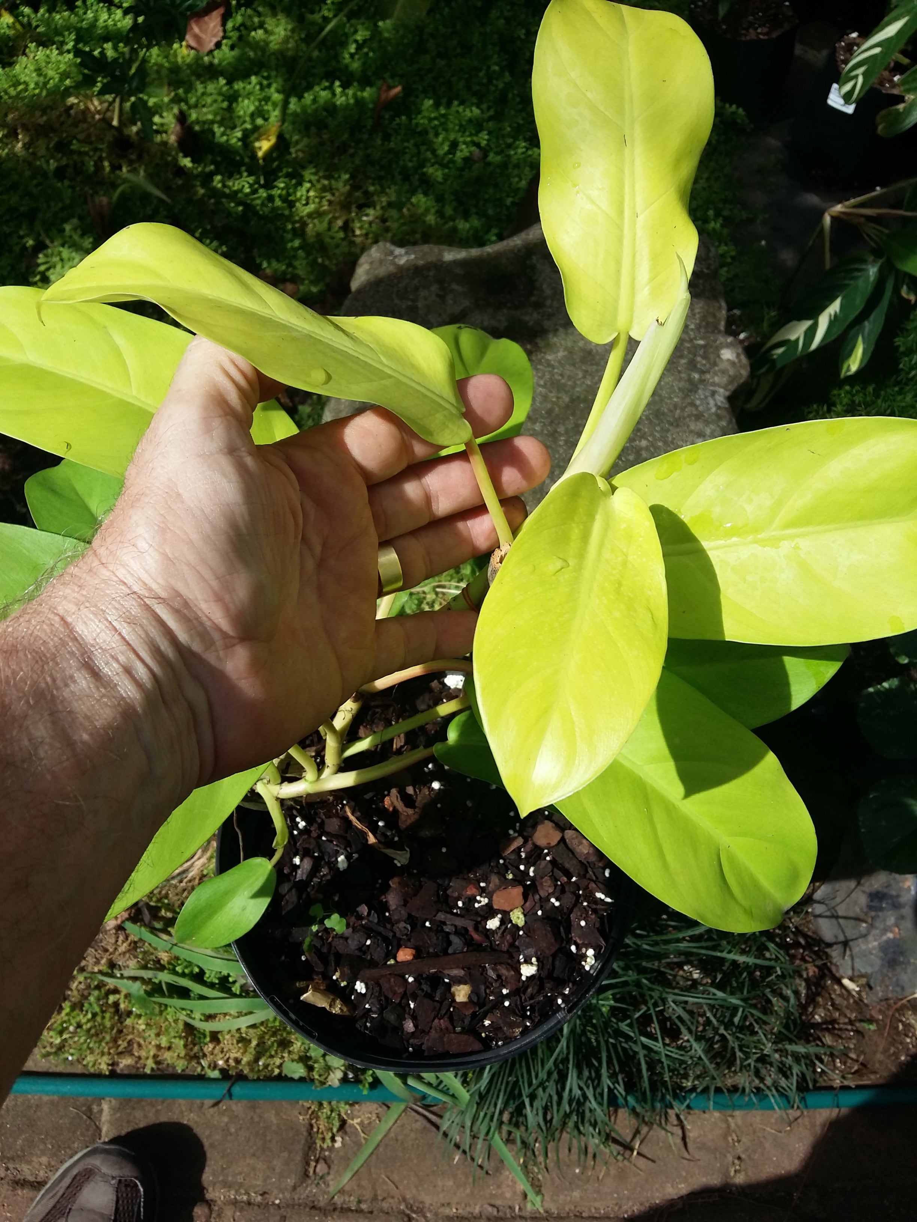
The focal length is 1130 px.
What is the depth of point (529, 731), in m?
0.375
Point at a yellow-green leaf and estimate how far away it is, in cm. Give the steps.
Location: (275, 327)
Opposite edges: (92, 253), (462, 407)
Size in the image = sqrt((462 - 92)^2 + (407 - 253)^2) = 401 px
Physical size ≈ 14.1 cm
Depth = focal length * physical size / size in the image = 1130 * 14.1 / 401 = 39.7 cm
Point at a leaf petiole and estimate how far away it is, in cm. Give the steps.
Location: (352, 776)
Opposite edges: (274, 796), (432, 754)
Size in the image = sqrt((432 - 274)^2 + (796 - 754)^2) = 163 px
Physical size ≈ 8.2 cm
Depth = focal length * physical size / size in the image = 1130 * 8.2 / 163 = 56.8 cm
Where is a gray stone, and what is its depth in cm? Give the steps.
Location: (553, 342)
Opposite edges: (358, 269), (725, 397)
Size in the image = sqrt((725 - 358)^2 + (397 - 269)^2) = 389 px
Physical size ≈ 27.4 cm
Depth = focal length * physical size / size in the image = 1130 * 27.4 / 389 = 79.6 cm
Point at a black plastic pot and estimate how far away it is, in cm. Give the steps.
Location: (341, 1027)
Opposite edges: (235, 942), (572, 1016)
Size in the image = sqrt((572 - 235)^2 + (1016 - 942)^2) = 345 px
Physical size ≈ 17.8 cm
Depth = focal length * physical size / size in the image = 1130 * 17.8 / 345 = 58.3 cm
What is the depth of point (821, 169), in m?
1.005
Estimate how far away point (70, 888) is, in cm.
40.9
